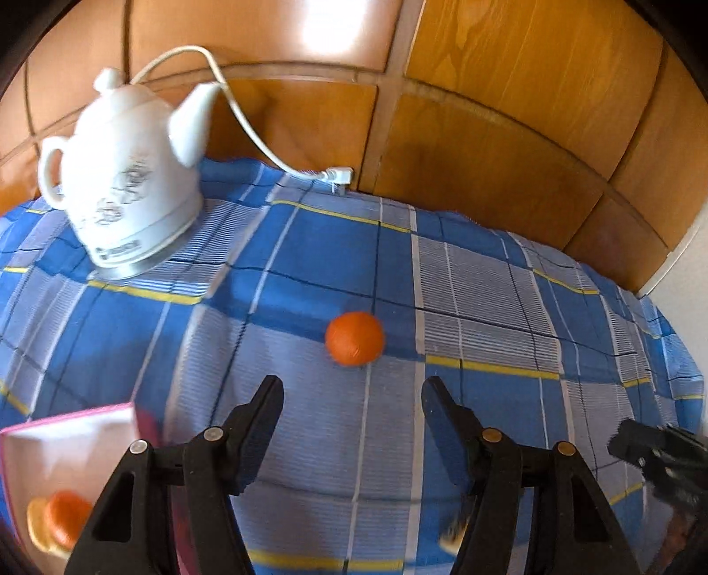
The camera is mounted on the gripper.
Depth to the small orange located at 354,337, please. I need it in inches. 6.6
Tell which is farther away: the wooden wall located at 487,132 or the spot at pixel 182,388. wooden wall located at 487,132
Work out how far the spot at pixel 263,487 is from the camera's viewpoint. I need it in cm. 12.3
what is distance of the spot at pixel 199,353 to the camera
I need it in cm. 15.9
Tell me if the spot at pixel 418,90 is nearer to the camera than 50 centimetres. Yes
